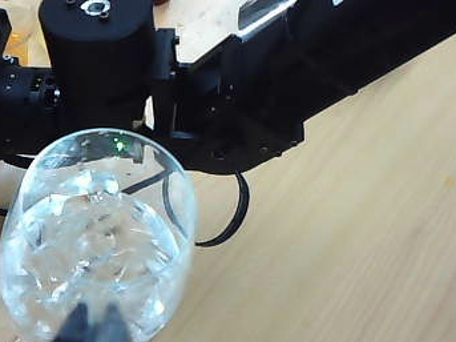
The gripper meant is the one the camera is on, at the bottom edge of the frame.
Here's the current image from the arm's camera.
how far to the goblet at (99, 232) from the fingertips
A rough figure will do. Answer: 14 centimeters
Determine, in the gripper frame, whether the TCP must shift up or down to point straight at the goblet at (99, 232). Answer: down
